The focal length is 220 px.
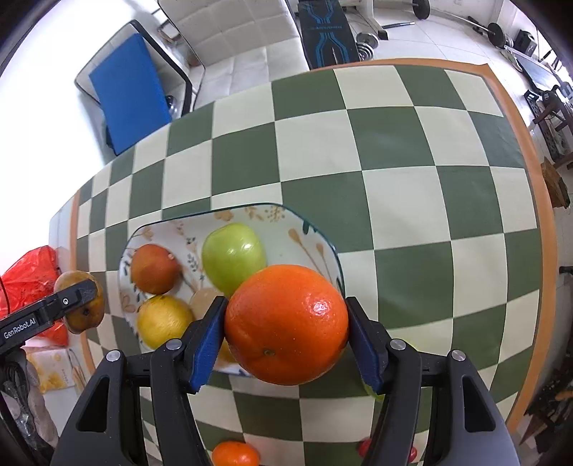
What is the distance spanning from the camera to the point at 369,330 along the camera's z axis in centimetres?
7.9

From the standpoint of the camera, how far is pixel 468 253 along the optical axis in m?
0.16

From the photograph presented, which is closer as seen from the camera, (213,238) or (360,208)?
(213,238)

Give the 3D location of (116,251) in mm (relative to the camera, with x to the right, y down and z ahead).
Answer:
(-262, 12, 272)

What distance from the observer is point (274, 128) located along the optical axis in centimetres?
21.4

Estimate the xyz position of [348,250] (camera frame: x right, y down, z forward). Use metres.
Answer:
(0.056, 0.006, 0.189)

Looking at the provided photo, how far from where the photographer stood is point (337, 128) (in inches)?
7.76

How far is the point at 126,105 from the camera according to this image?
0.53 metres

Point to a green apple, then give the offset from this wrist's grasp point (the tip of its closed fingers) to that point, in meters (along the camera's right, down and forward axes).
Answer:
(232, 261), offset (-0.039, -0.023, 0.029)

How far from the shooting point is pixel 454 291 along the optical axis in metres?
0.16

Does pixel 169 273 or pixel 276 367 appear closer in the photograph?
pixel 276 367

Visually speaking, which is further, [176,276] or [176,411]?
[176,276]

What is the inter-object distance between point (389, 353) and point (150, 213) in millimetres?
296

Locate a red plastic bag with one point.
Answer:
(25, 283)

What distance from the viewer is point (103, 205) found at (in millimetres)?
293

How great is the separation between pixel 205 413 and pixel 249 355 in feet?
0.80

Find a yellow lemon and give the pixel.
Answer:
(162, 320)

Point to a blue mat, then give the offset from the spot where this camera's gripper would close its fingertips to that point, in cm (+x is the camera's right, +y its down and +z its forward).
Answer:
(128, 90), offset (-56.0, -58.6, 36.4)

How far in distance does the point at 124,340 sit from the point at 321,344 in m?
0.35

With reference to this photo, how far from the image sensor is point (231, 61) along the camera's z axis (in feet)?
1.99

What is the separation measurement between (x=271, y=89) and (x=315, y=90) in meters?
0.05
